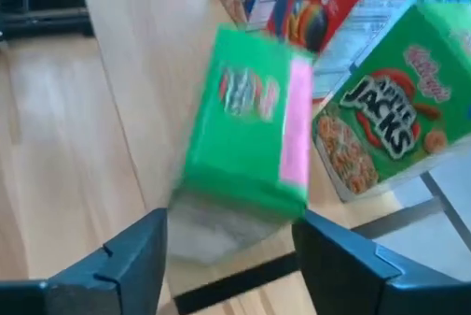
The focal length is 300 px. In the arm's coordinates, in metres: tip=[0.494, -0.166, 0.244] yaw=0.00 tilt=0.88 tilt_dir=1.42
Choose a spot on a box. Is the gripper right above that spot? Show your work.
Box: pixel (246, 121)
Going straight down, the gripper lands at: (236, 219)
Offset right in the picture ≈ -0.001 m
Offset up in the picture ≈ 0.026 m
Picture right, in the arm's axes = (cos(yaw), sin(yaw)) = (cos(0.00), sin(0.00)) = (1.000, 0.000)
Picture up, in the arm's axes = (-sin(yaw), cos(yaw)) = (0.000, 1.000)
Move = offset right × picture right + offset up × picture up = -0.001 × (1.000, 0.000) + 0.026 × (0.000, 1.000) = (-0.001, 0.026) m
New position = tip + move = (0.494, -0.166) + (-0.001, 0.026) = (0.493, -0.140) m
Length of the move = √((-0.001)² + 0.026²) = 0.026 m
Lined up (within 0.02 m)? 0.026 ≥ 0.02, so no
